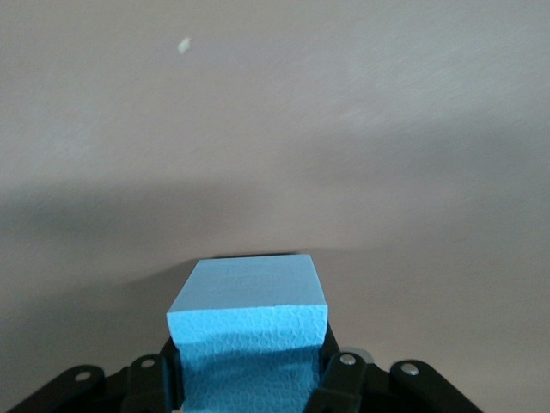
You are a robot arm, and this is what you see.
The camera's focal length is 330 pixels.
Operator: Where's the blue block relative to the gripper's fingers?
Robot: The blue block is between the two black gripper fingers.
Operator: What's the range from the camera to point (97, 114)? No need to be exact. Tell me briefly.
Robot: Close to 17 cm.
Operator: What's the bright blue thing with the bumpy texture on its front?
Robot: A foam block
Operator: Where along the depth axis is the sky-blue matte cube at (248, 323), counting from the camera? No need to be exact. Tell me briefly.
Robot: Somewhere near 13 cm.
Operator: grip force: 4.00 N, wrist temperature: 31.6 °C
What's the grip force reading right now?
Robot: The grip force reads 4.00 N.
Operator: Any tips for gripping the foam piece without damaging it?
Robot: Use a light, even grip so the foam doesn't get dented.
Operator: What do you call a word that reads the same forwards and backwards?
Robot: A palindrome
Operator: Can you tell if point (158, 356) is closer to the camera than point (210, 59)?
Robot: yep
